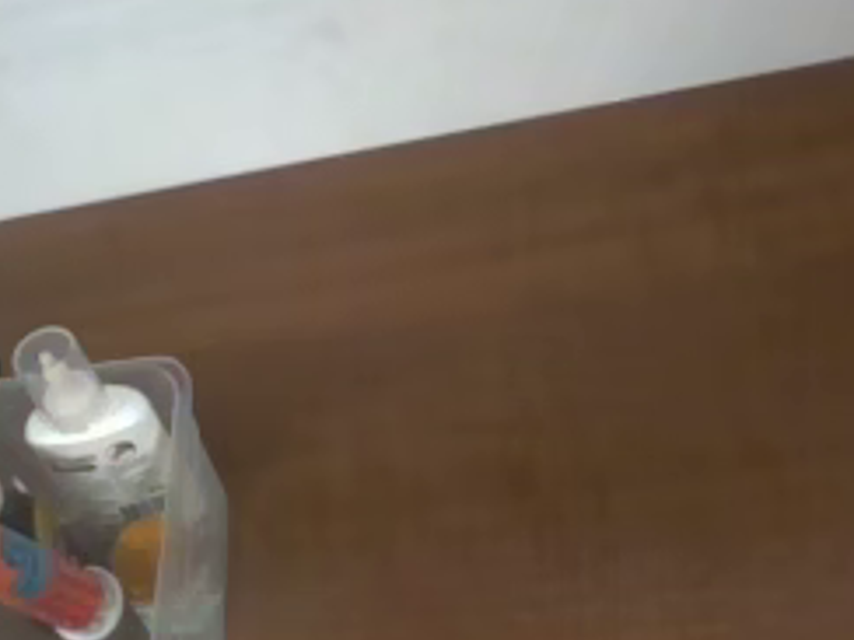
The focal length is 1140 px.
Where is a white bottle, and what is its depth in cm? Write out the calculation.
Pixel: (92, 424)
Edge pixels: (35, 454), (151, 406)
Span in pixels = sqrt((151 - 35)^2 + (454 - 406)^2) = 126 px
True span: about 6.1 cm
Distance from the camera = focal length * true span / span in pixels = 1140 * 6.1 / 126 = 55.2 cm
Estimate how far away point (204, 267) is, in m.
0.718
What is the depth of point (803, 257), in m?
0.601
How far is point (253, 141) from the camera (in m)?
0.750
